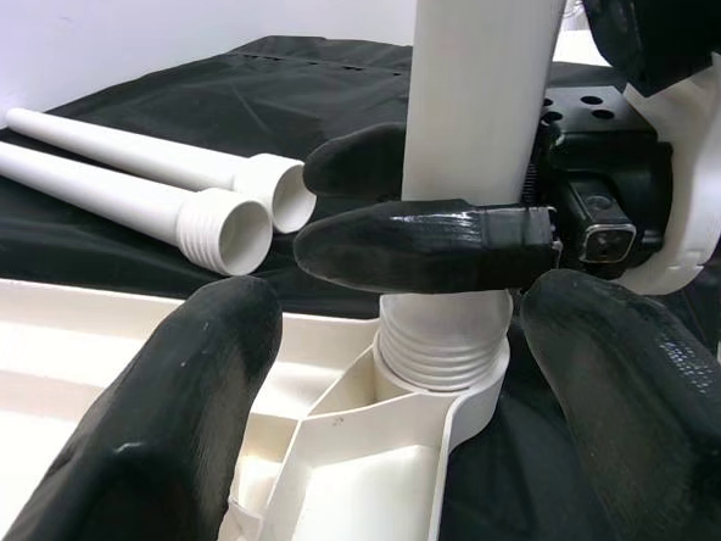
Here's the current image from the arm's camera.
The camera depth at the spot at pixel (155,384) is 0.060 m.
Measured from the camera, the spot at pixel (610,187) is 0.136 m away.
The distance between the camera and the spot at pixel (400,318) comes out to 0.174 m.
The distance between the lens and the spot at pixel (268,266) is 0.290 m.
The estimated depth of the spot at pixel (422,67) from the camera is 0.131 m.
